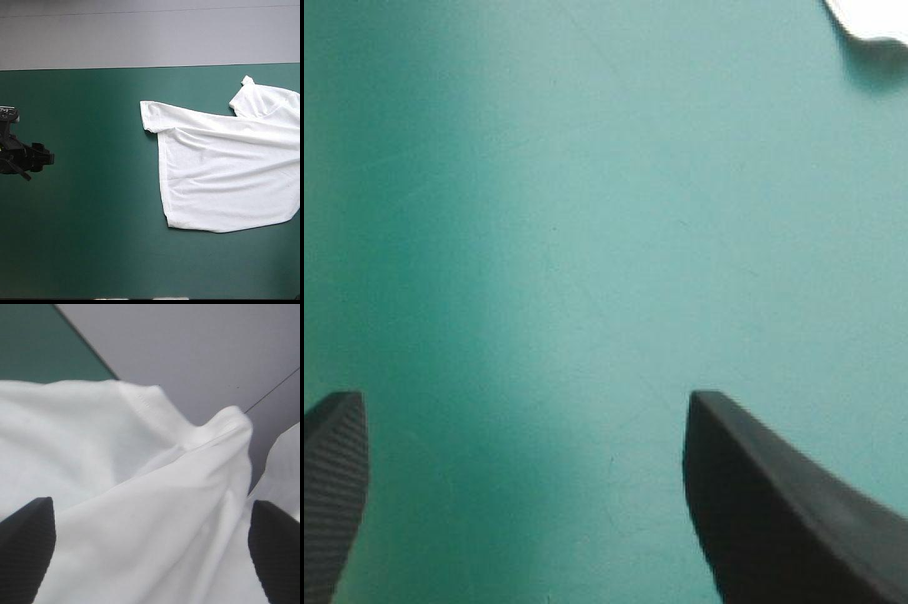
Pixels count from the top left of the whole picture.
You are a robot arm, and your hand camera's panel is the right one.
Input: You're trying to reach the T-shirt seen at (882, 30). Move left or right?
A) right
B) left
Output: A)
Input: How far above or below the gripper's pointing line does the T-shirt seen at (882, 30) sit in the in-hand camera?
A) up by 73 mm
B) down by 73 mm
Output: A)
Input: What is the projected distance from the fingertips to the T-shirt seen at (882, 30) along the approach direction?
A) 828 mm
B) 308 mm
C) 1357 mm
D) 505 mm
Output: B)
